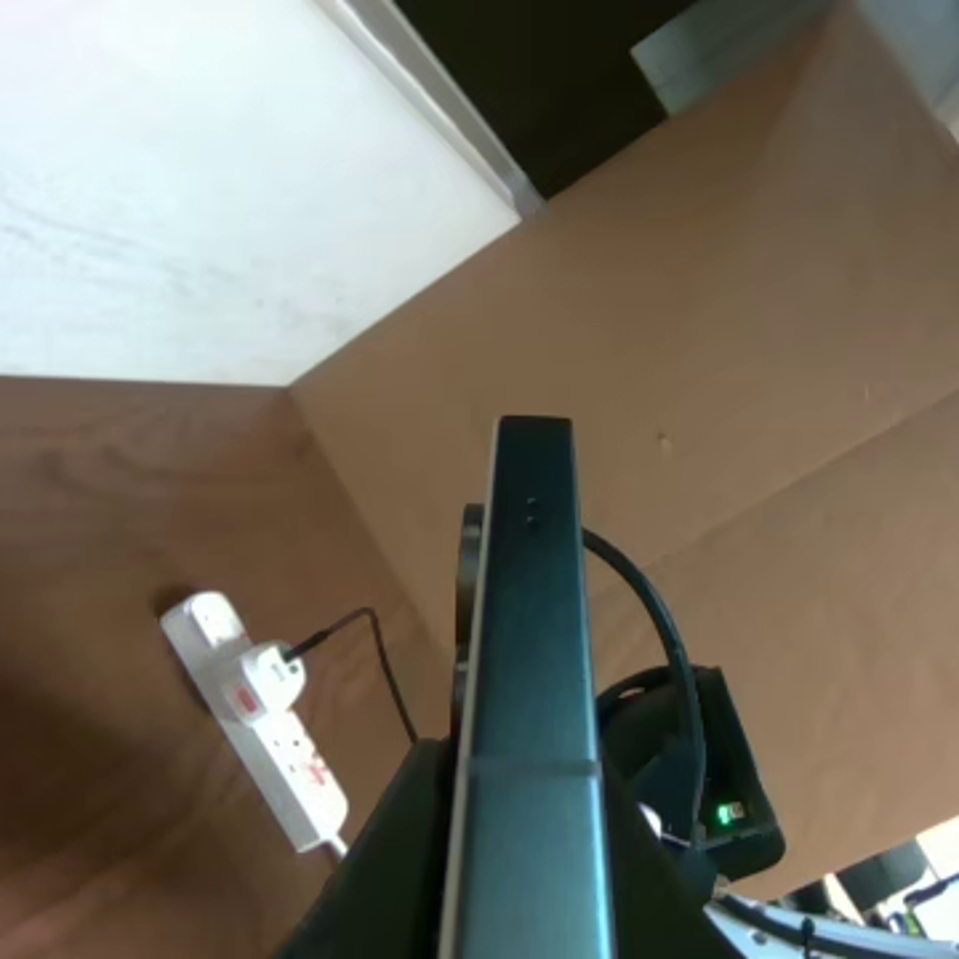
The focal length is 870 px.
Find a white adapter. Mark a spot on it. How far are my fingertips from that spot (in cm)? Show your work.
Where the fingertips would meet: pixel (504, 787), depth: about 9.5 cm
White adapter: pixel (249, 680), depth: about 60.7 cm
Forward = object depth - fingertip depth = 60.7 - 9.5 = 51.2 cm
Right of the fingertips: about -18.4 cm
Down from the fingertips: about 10.6 cm
Straight-line distance = sqrt(forward^2 + right^2 + down^2) = sqrt(51.2^2 + (-18.4)^2 + 10.6^2) = 55.4 cm
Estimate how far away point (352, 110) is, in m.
0.56
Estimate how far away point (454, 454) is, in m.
1.03
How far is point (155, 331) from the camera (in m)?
0.71
